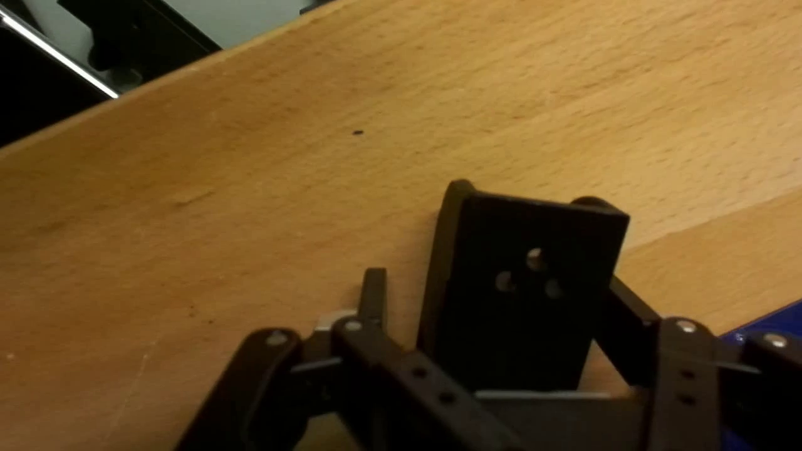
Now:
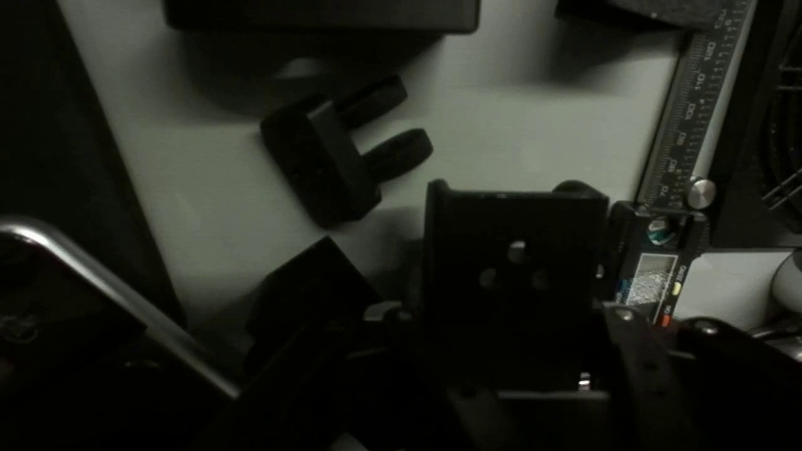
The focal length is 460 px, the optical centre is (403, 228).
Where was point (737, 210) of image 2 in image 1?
out of view
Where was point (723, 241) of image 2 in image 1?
out of view
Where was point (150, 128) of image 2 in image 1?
out of view
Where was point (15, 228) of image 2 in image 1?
out of view
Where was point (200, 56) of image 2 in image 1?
out of view
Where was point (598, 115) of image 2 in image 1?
out of view
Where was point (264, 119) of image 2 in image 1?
out of view
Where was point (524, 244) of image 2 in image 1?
moved
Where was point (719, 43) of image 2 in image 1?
out of view
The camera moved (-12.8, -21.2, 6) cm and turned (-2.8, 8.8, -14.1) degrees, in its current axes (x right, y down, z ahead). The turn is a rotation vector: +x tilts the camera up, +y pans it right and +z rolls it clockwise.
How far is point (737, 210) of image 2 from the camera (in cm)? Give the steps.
Match in image 1: out of view, so can't triangulate
Estimated depth ≈ 17.1 cm
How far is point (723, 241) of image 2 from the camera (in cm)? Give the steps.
Match in image 1: out of view, so can't triangulate
Estimated depth ≈ 17.6 cm
